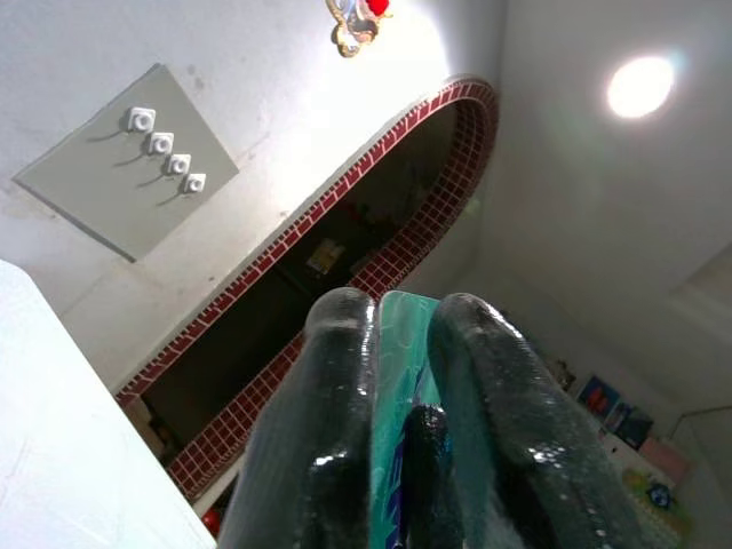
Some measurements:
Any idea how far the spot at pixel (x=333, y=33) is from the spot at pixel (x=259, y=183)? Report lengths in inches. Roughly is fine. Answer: Straight line: 15 in.
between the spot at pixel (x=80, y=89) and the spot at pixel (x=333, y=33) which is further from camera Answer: The spot at pixel (x=333, y=33) is the farther one.
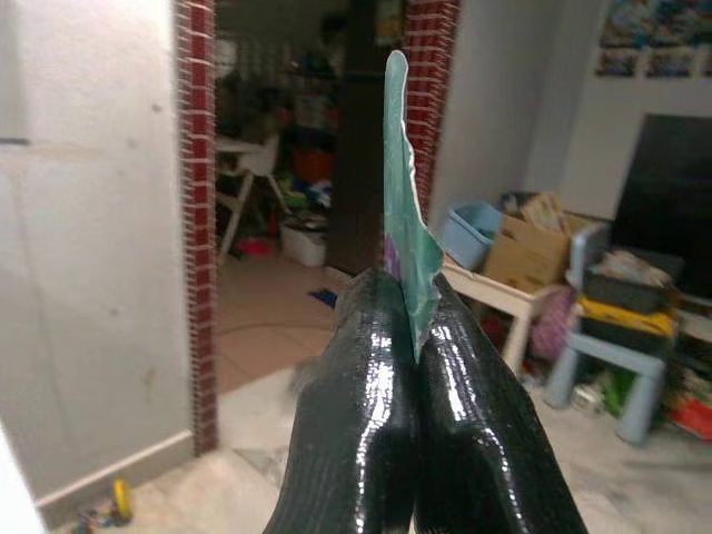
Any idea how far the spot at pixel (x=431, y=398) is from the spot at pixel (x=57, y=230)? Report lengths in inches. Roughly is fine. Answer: Straight line: 39 in.
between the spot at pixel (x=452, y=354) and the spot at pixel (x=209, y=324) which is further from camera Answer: The spot at pixel (x=209, y=324) is the farther one.
